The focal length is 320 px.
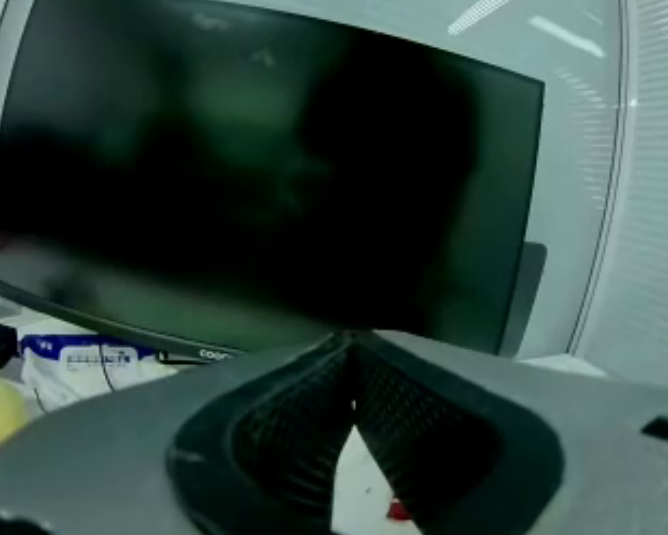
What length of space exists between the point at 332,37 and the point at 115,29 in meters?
0.233

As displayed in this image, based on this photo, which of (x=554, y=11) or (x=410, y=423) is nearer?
(x=410, y=423)

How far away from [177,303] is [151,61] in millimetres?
245

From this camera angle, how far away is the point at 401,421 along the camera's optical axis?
0.095 metres

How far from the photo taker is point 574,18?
463mm

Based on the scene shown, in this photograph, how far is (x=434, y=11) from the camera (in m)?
0.426

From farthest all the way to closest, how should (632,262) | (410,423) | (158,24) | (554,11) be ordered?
(632,262) > (554,11) > (158,24) > (410,423)

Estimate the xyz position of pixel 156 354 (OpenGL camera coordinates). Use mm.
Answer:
(-237, -127, -425)

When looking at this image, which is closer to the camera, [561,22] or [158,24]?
[158,24]

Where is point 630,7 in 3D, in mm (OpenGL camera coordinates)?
(764, 593, -458)

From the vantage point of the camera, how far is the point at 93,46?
24.1 cm

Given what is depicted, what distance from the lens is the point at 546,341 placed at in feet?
2.255

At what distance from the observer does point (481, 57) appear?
18.29 inches

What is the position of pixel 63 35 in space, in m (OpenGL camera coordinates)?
(-0.303, 0.227, -0.233)

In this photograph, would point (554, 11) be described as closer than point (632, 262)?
Yes

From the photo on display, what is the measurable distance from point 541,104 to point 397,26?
0.928ft

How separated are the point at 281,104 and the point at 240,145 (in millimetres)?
56

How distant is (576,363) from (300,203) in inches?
29.73

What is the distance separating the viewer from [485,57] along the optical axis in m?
0.466

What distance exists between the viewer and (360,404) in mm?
115

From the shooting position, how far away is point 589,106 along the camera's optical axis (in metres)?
0.532

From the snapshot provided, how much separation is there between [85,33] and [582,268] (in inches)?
38.21

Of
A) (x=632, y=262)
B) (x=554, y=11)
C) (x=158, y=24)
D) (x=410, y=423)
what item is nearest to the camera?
(x=410, y=423)
